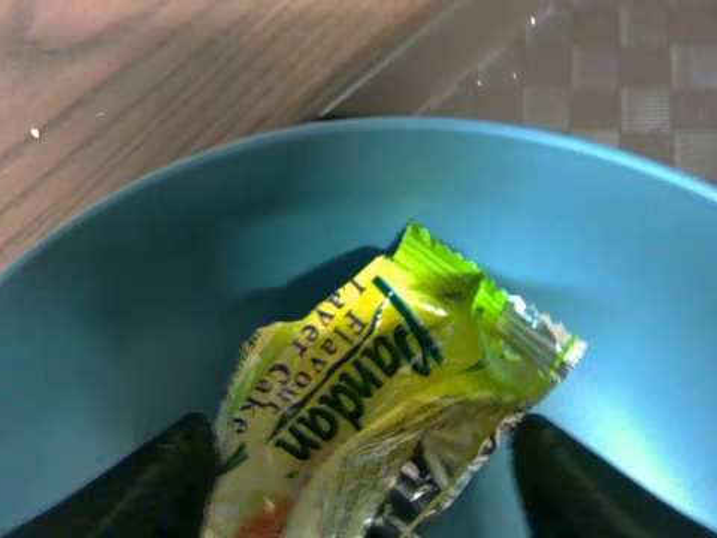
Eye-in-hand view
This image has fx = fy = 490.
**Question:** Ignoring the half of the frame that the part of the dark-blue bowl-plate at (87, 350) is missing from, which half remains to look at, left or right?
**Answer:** left

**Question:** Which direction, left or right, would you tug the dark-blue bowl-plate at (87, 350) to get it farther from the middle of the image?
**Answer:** left

